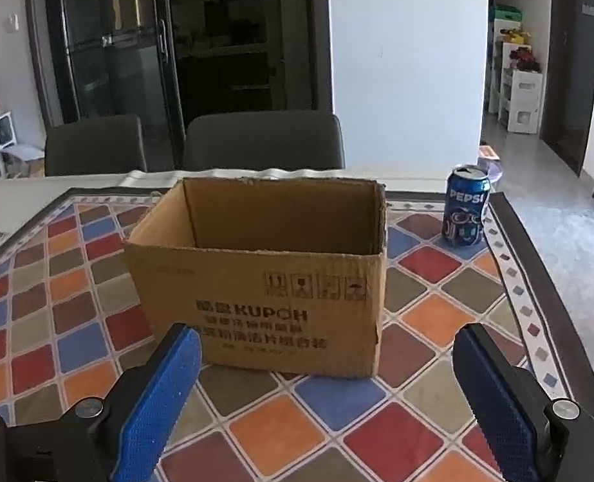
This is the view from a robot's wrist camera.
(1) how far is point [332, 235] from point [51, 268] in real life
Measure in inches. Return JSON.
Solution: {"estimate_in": 18.8}
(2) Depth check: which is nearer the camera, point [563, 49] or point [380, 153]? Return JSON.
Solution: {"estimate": "point [380, 153]"}
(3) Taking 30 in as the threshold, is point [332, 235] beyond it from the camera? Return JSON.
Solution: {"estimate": false}
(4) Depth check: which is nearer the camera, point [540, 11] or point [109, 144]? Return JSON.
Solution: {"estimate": "point [109, 144]"}
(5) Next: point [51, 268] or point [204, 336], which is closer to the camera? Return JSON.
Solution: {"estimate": "point [204, 336]"}
